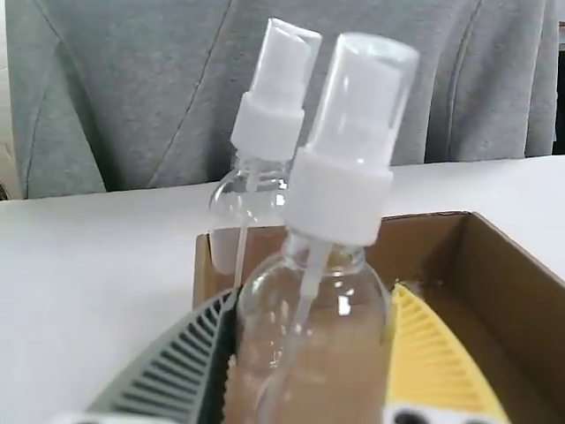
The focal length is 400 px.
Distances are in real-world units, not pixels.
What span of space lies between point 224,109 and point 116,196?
12.2cm

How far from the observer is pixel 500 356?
7.76 inches

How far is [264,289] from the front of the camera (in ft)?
0.34

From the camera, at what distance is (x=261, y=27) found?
1.056 feet

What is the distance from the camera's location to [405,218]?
215 millimetres

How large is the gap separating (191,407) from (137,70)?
32.0 centimetres

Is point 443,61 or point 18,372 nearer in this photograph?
point 18,372

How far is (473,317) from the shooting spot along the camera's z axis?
0.22m

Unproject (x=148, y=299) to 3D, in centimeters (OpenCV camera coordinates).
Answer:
(-8.0, 5.1, 23.6)

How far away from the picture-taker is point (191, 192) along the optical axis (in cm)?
35.6

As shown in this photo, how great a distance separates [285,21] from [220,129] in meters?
0.11

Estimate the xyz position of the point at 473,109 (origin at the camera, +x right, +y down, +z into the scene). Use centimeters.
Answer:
(19.4, -10.5, 40.8)

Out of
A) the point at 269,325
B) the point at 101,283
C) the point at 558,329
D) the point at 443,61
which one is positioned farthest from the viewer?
the point at 443,61

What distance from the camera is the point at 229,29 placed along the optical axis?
323 mm

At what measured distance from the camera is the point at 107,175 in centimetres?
37.7

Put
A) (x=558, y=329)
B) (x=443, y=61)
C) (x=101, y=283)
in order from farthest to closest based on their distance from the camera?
(x=443, y=61)
(x=101, y=283)
(x=558, y=329)

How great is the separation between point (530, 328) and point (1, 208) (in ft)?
1.24

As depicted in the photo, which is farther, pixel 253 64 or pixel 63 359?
pixel 253 64

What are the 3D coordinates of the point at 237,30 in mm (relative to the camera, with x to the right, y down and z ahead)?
(-37, -148, 324)

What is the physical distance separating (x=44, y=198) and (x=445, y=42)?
0.38 metres

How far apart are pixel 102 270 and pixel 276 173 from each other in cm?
17.4

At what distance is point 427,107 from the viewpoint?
1.261 ft
